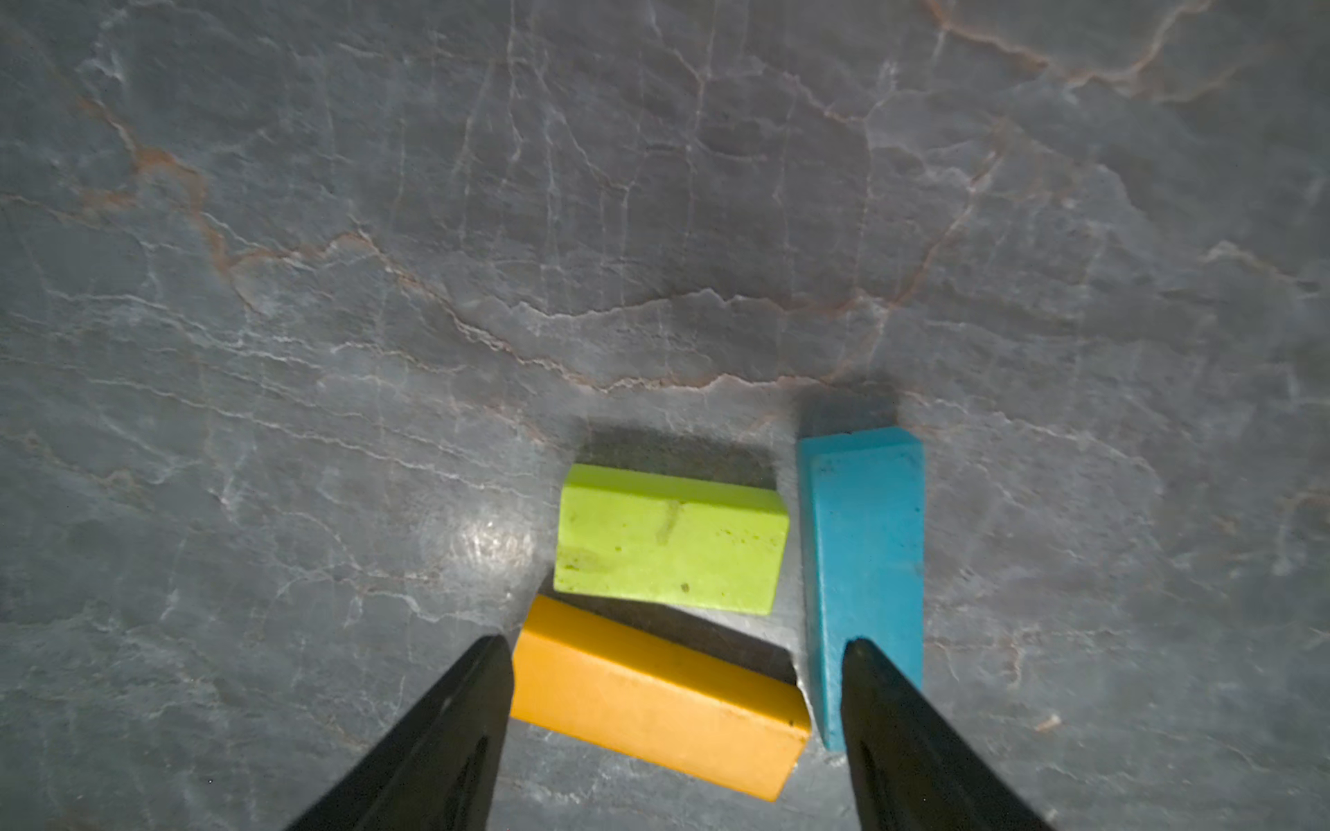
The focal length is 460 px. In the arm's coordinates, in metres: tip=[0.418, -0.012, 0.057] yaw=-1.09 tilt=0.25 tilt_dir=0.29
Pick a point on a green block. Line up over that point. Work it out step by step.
Green block: at (658, 538)
Where the gripper would land: (664, 573)
Gap right in the image ~ -0.003 m
Gap up in the image ~ 0.010 m
Image right, in the arm's axes = (cos(yaw), sin(yaw)) = (cos(-1.09), sin(-1.09)) = (0.462, -0.887)
Image up, in the arm's axes = (-sin(yaw), cos(yaw)) = (0.887, 0.462)
Move = gap right * image right + gap up * image up = -0.003 * (0.462, -0.887) + 0.010 * (0.887, 0.462) = (0.007, 0.007) m
Target = tip + move = (0.418, -0.012) + (0.007, 0.007) = (0.425, -0.005) m
Distance to move = sqrt(0.007**2 + 0.007**2) = 0.010 m
Lined up before the move (within 0.02 m)? 0.010 < 0.02, so yes
